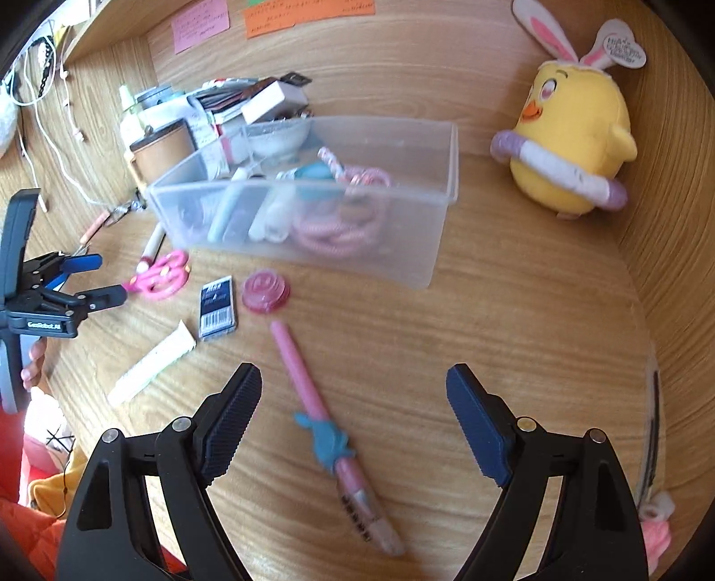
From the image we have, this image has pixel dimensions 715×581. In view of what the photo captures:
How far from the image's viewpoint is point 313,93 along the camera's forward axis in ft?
1.09

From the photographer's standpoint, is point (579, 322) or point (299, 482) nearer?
point (299, 482)

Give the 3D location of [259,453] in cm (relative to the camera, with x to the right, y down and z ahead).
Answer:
(-4.8, 8.3, 12.2)

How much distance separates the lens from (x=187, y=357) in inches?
6.45

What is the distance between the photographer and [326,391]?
144mm

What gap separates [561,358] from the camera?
136 millimetres

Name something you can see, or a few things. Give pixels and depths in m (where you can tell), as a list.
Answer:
- clear plastic bin (416, 250)
- dark card (217, 308): 0.180 m
- yellow plush chick (571, 147)
- pink pen (331, 429): 0.122 m
- pink round case (266, 290): 0.179 m
- white tube (150, 364): 0.148 m

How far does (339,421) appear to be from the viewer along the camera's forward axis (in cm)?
13.2

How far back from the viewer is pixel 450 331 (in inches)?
6.32

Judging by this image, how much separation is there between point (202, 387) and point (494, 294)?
0.668ft

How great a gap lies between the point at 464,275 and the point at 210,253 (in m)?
0.22

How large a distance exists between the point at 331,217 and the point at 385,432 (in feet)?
0.41

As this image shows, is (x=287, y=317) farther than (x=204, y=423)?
Yes

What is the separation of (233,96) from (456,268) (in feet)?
1.25

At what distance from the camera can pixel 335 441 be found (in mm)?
118

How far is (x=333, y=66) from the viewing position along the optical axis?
295 mm

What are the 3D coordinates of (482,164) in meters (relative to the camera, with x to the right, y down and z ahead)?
(0.176, -0.178, 0.313)

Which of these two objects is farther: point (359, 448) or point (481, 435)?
point (359, 448)
